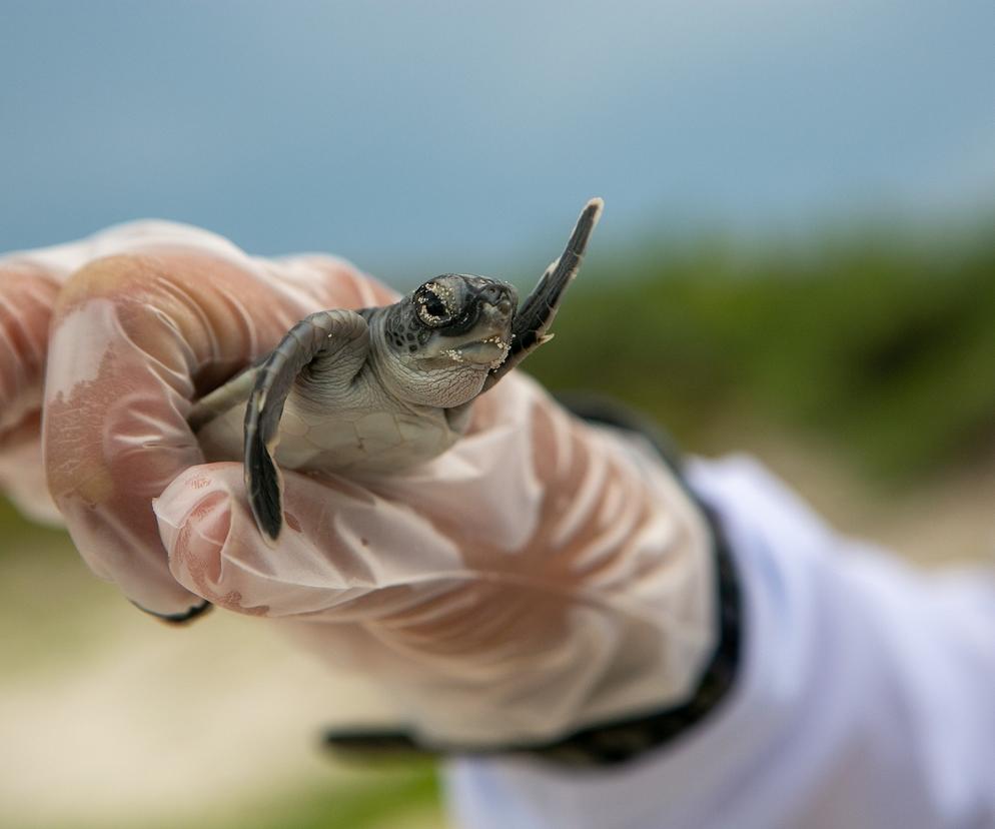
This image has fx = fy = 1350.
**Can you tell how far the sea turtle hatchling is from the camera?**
8.7in

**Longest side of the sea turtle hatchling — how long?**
3.0in

